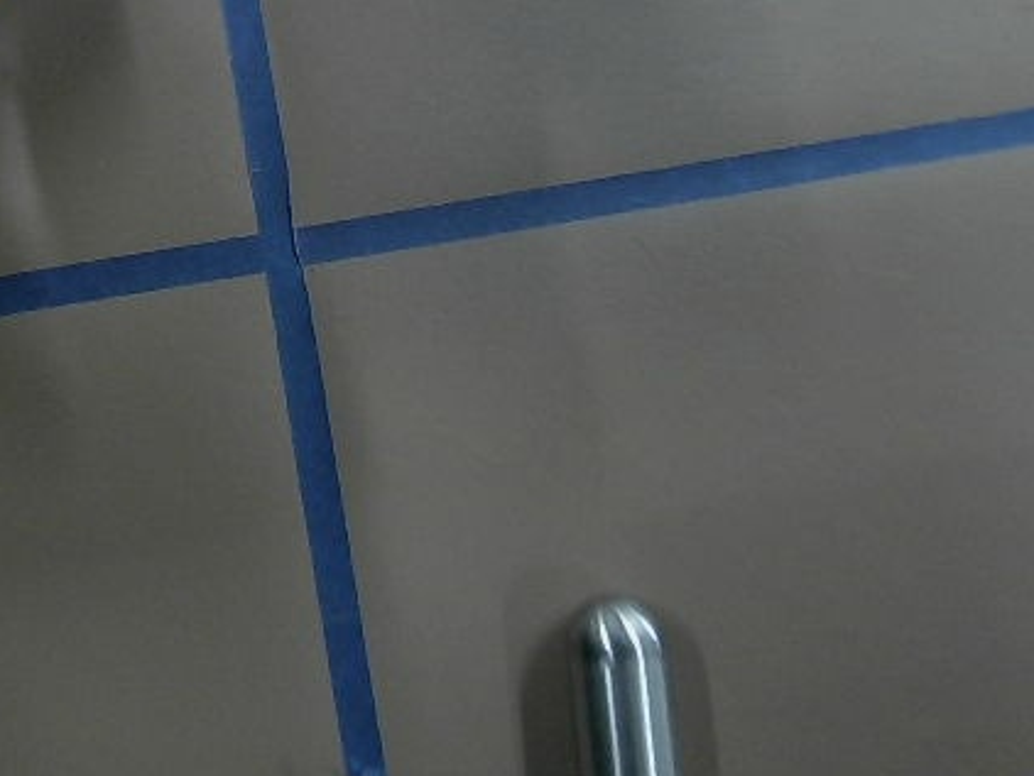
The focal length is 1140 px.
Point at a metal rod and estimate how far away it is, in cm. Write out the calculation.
Position in the image: (623, 686)
Edge pixels: (581, 727), (671, 717)
Apparent size = √((671 - 581)² + (727 - 717)²) = 91 px
Physical size ≈ 2.2 cm
Depth = focal length × physical size / apparent size = 1140 × 2.2 / 91 = 27.6 cm
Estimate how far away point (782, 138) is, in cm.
29.6
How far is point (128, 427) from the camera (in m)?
0.283
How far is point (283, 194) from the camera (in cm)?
28.8
